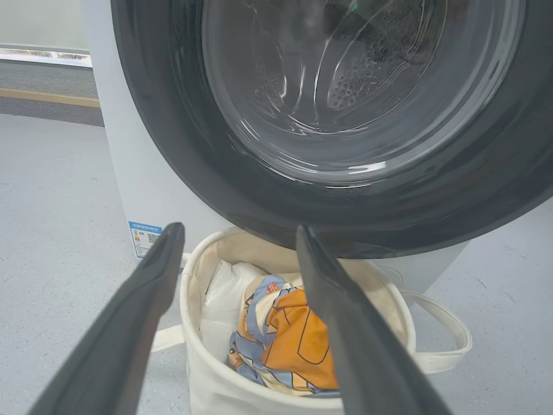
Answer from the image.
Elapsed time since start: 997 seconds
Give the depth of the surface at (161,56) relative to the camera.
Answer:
The camera is separated from the surface at (161,56) by 30.5 cm.
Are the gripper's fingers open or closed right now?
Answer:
The gripper is open.
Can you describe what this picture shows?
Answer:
Two dark gripper fingers reach toward a cream basket holding orange and patterned fabric, in front of a white washing machine with a dark round door.
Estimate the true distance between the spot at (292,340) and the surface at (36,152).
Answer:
The surface at (36,152) lies at a distance from the spot at (292,340) of about 109.6 cm.
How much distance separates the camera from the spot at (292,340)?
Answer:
The spot at (292,340) has a depth from the camera of 30.6 cm.
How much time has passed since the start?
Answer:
997 seconds
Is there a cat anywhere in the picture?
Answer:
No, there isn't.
